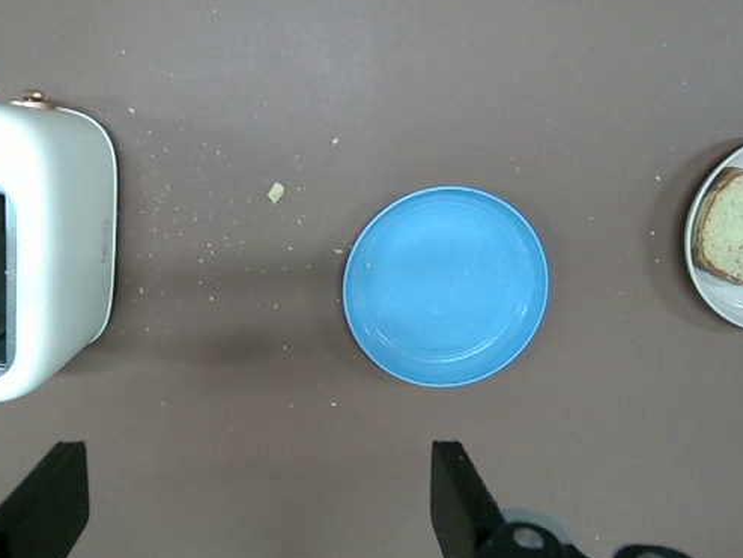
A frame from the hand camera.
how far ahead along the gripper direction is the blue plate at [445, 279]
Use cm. 41.2 centimetres
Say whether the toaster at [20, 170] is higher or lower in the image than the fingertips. higher
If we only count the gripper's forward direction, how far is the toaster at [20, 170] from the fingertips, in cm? 24.7 centimetres
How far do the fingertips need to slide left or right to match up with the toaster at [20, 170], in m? left: 0.183 metres
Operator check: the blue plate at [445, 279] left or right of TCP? right
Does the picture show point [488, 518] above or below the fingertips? below
